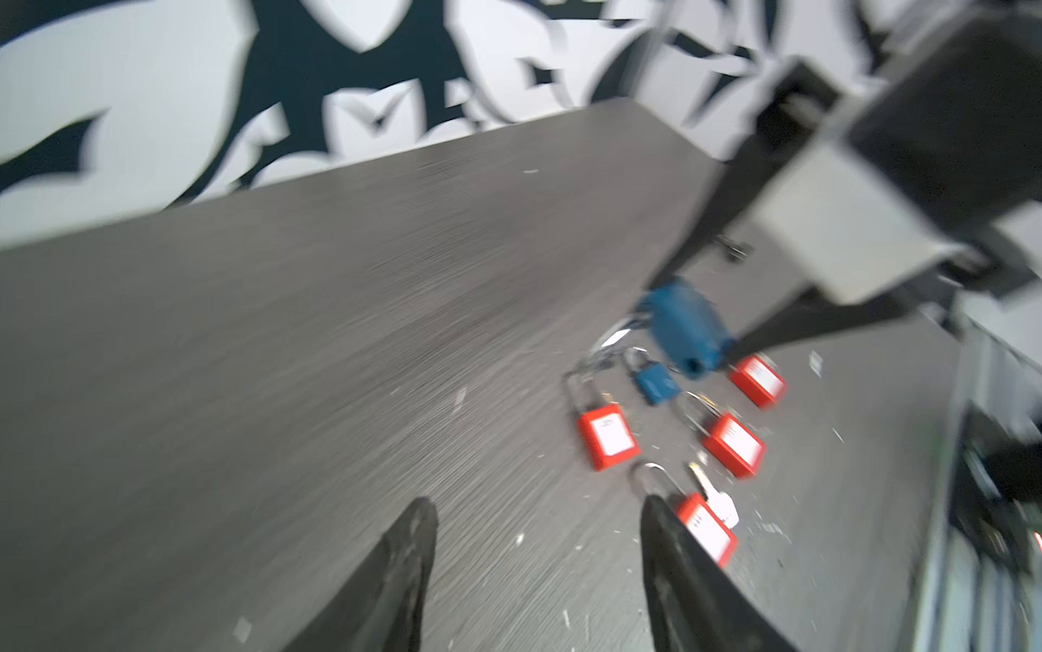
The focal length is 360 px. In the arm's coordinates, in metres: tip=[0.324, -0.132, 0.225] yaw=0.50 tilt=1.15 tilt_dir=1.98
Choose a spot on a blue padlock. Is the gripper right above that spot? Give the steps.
Blue padlock: pixel (653, 378)
Spot straight below the gripper: (472, 586)
Error right in the image ~ 0.170 m
Error up in the image ~ 0.165 m
Image right, in the arm's axes = (cos(yaw), sin(yaw)) = (cos(0.50), sin(0.50)) = (0.878, 0.479)
Image up, in the arm's axes = (-sin(yaw), cos(yaw)) = (-0.479, 0.878)
Move = error right * image right + error up * image up = 0.170 * (0.878, 0.479) + 0.165 * (-0.479, 0.878) = (0.070, 0.226) m
Target = tip + move = (0.324, -0.132) + (0.070, 0.226) = (0.394, 0.094) m
Length of the move = sqrt(0.070**2 + 0.226**2) = 0.237 m
Lined up (within 0.02 m)? 0.237 >= 0.02, so no
